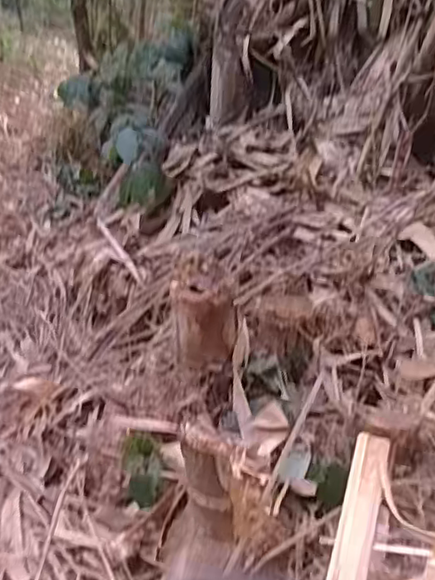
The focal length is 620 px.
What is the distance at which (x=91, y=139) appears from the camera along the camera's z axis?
9.165ft

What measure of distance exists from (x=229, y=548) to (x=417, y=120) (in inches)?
46.79

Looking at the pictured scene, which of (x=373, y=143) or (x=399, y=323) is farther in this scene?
(x=373, y=143)

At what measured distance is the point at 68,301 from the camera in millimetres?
1642

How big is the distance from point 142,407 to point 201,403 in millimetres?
127

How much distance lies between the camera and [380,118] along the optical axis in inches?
66.59

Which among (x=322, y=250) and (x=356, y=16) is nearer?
(x=322, y=250)

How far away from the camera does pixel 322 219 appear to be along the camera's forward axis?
1.58 meters

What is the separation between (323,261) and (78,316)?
0.65 m

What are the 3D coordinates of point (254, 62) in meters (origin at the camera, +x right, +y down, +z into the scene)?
(0.116, -0.716, 1.983)

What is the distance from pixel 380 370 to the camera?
1187 millimetres

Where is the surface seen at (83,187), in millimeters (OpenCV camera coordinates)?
(-596, -455, 2767)

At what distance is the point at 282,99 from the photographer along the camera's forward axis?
197.9 cm

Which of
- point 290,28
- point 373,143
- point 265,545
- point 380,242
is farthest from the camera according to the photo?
point 290,28

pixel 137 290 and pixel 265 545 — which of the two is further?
pixel 137 290

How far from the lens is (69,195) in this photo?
8.993 feet

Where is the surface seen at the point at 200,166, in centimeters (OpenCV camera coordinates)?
(-5.3, -37.6, 190.0)

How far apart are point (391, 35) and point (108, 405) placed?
1.29 m

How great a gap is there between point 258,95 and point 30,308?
3.285 ft

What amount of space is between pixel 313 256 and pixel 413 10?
0.77 m

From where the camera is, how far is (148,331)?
1.51 meters

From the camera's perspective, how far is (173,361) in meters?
1.22

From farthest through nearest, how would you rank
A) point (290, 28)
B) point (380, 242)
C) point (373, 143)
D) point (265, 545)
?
point (290, 28) → point (373, 143) → point (380, 242) → point (265, 545)
